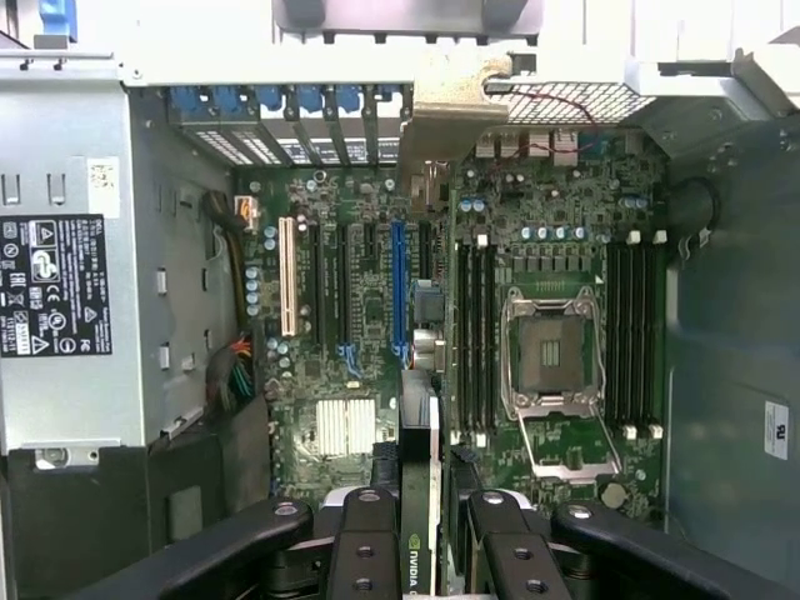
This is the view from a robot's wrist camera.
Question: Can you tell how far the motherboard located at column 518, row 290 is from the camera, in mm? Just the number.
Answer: 375

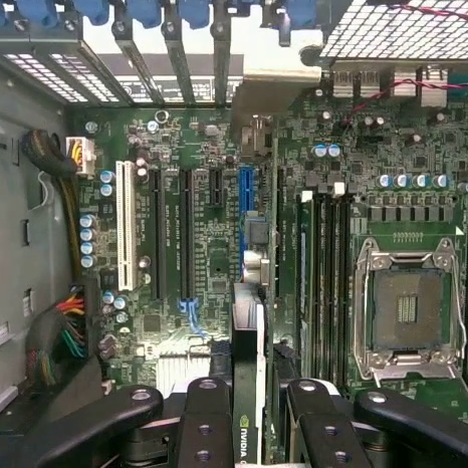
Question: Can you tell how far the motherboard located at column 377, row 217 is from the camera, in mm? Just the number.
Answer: 273

